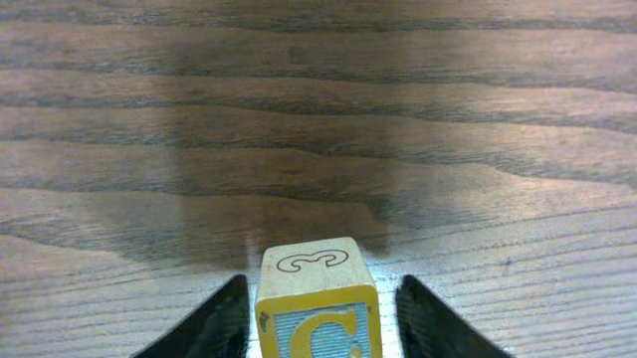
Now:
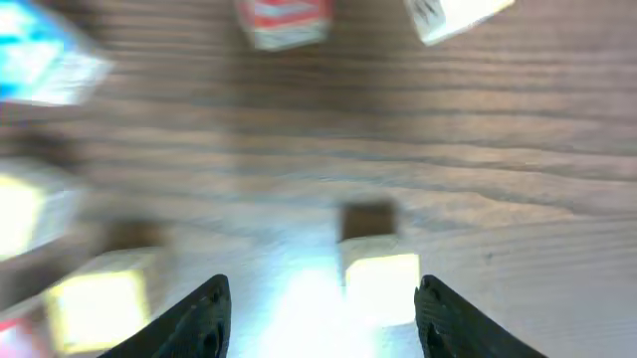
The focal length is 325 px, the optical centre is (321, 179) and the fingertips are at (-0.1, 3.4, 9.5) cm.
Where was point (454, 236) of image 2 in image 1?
[451, 233]
